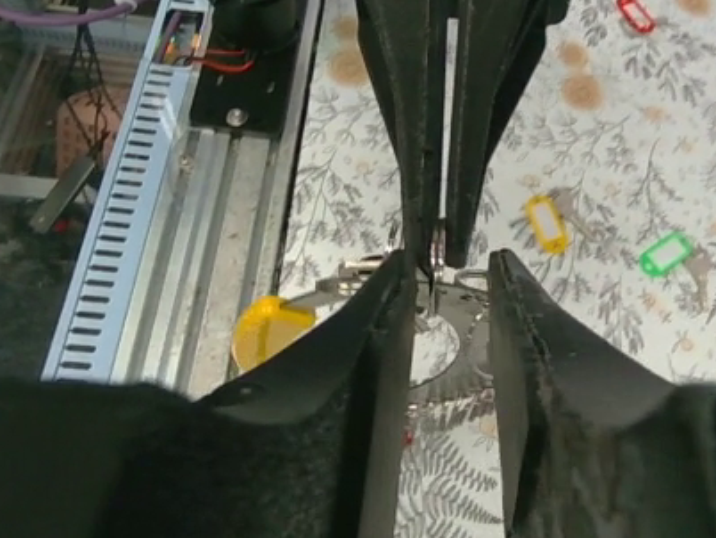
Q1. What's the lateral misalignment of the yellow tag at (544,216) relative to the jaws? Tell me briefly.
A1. 6.8 cm to the right, more or less.

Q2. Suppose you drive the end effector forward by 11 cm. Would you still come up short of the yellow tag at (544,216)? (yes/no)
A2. yes

